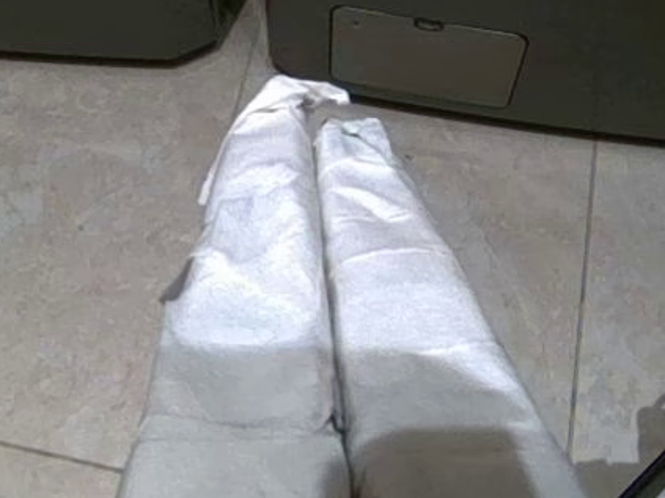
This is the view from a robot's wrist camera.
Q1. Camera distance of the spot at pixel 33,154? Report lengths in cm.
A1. The spot at pixel 33,154 sits about 110 cm away.

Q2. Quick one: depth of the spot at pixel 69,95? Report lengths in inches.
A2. It's roughly 45 in from the lens.

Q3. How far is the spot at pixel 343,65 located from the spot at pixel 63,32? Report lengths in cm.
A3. 31 cm

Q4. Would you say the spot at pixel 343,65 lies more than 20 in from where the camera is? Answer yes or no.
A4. Yes.

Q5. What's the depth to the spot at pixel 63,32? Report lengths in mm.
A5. Looks like 1077 mm.

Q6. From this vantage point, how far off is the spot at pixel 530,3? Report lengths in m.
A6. It's 0.89 m away.

